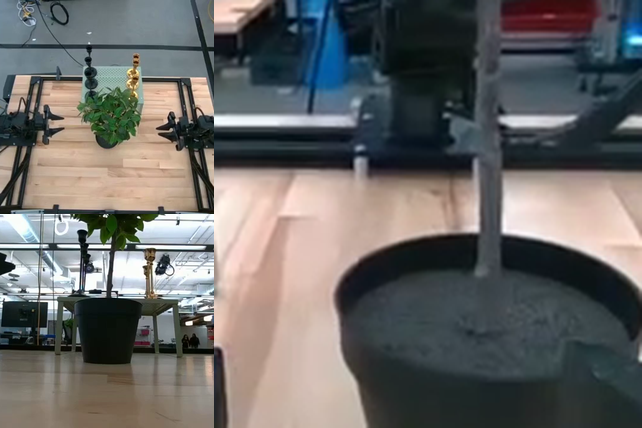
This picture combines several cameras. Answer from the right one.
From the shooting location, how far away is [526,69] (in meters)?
4.315

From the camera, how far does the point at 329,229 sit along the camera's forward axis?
638 mm

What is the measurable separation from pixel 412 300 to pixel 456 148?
1.379ft

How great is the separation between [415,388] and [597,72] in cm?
418.3

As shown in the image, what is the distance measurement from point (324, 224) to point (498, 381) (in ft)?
1.270

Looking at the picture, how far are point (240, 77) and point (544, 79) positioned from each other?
194.8 centimetres

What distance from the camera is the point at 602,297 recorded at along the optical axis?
1.159 ft

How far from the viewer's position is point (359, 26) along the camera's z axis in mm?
587

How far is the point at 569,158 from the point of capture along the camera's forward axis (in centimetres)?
77.2

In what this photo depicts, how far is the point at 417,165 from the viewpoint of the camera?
761 millimetres

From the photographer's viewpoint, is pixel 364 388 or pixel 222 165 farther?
pixel 222 165

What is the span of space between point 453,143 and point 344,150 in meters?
0.101

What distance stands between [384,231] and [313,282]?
0.098 m

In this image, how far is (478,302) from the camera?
32.8 cm

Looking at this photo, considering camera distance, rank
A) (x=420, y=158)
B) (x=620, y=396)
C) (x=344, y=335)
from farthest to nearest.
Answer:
(x=420, y=158), (x=344, y=335), (x=620, y=396)

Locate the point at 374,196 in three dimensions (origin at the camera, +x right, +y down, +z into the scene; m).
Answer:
(-0.048, -0.015, 0.704)

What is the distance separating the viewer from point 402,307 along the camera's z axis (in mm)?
345

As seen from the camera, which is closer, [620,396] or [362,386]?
[620,396]

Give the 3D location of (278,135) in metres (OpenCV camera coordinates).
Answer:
(-0.148, -0.077, 0.794)

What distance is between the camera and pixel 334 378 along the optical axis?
446 millimetres

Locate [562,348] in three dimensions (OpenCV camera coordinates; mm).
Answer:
(50, 51, 320)

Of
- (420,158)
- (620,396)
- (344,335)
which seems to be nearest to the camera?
(620,396)

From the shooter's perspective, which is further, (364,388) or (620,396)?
(364,388)
